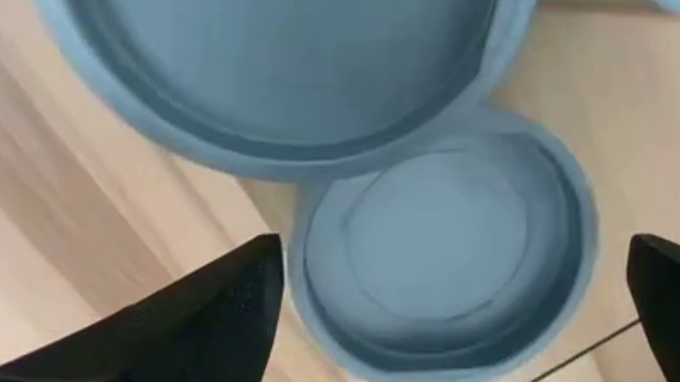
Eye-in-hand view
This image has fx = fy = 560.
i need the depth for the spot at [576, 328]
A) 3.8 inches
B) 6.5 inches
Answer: B
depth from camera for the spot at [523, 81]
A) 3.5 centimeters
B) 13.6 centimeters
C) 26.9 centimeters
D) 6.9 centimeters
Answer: B
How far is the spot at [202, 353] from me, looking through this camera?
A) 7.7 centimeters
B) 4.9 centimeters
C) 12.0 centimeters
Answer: A
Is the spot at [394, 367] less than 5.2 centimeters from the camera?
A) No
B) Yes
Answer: A
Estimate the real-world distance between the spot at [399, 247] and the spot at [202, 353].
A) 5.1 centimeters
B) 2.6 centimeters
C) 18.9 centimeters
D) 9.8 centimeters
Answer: A
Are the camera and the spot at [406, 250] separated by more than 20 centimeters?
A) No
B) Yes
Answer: A
